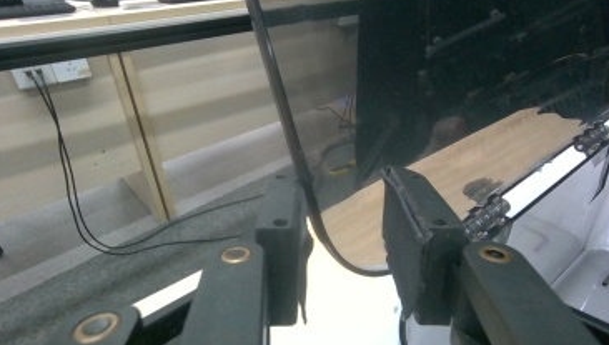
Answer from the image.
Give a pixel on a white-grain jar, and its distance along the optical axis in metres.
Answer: This image doesn't seem to have a white-grain jar in it.
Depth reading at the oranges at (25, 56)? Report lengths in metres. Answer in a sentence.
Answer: I don't see the oranges anywhere in the frame.
